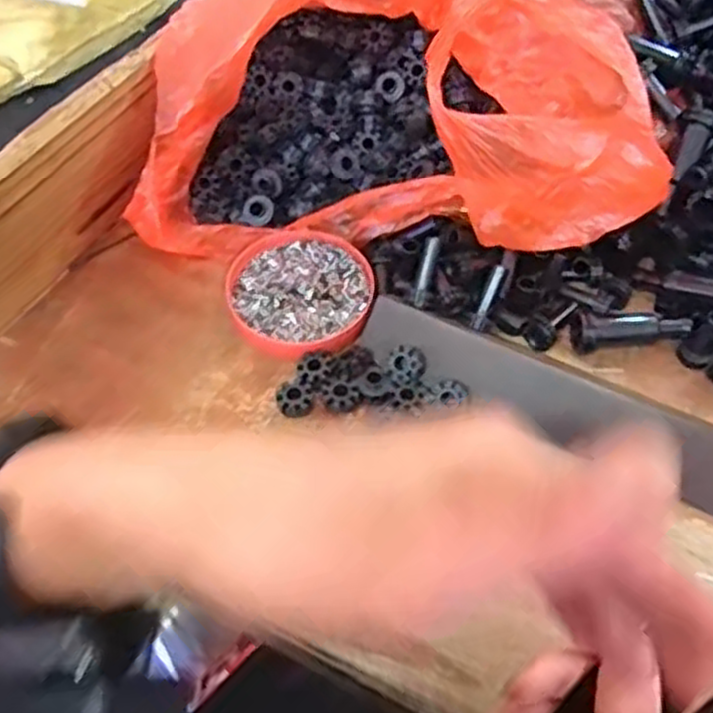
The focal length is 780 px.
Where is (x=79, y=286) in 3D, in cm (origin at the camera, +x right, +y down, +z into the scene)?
(-16.0, -4.1, 46.1)

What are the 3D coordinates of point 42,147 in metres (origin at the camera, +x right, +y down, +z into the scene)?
(-0.160, -0.107, 0.403)

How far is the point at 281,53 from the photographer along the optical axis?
499 millimetres

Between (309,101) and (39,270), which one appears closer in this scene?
(39,270)

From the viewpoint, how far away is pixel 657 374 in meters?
0.432

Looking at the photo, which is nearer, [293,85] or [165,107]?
[165,107]

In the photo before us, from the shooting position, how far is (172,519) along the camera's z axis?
187mm

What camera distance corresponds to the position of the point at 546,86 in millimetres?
419

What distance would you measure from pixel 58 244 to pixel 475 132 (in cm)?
24.1

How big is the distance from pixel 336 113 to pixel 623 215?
0.190 metres

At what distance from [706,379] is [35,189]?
376 millimetres

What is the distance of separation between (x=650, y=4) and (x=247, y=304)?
0.312 metres

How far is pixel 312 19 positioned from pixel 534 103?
0.174 metres

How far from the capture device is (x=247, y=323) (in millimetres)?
433

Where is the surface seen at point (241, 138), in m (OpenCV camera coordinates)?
(-0.070, -0.133, 0.473)

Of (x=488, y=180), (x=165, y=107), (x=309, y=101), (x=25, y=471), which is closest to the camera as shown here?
(x=25, y=471)

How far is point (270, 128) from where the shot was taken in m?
0.477

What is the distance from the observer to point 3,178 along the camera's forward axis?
38.9 centimetres

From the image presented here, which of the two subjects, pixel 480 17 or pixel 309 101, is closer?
pixel 480 17

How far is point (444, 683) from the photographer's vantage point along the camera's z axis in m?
0.339

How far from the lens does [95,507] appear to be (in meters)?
0.193

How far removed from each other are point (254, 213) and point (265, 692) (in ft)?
0.896

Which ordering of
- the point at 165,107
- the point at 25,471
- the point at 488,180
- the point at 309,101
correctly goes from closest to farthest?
the point at 25,471, the point at 488,180, the point at 165,107, the point at 309,101
